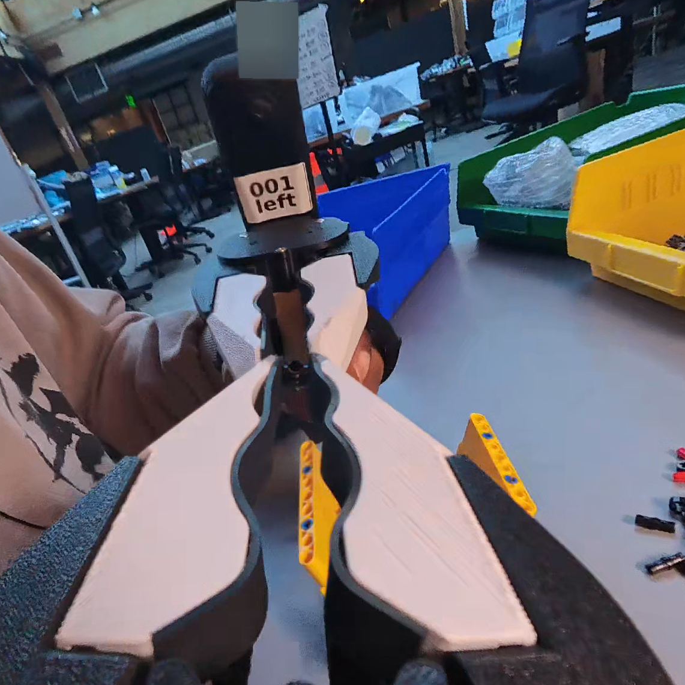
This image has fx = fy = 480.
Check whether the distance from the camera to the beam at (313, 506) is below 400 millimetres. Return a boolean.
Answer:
true
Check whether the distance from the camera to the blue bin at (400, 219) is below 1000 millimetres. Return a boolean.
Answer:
true
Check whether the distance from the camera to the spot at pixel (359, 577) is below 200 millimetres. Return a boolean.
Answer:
true
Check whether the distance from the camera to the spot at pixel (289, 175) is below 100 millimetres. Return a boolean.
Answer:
false
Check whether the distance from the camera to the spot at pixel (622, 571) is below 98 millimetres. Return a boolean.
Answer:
false
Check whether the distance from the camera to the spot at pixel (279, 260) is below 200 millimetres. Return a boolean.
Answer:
false
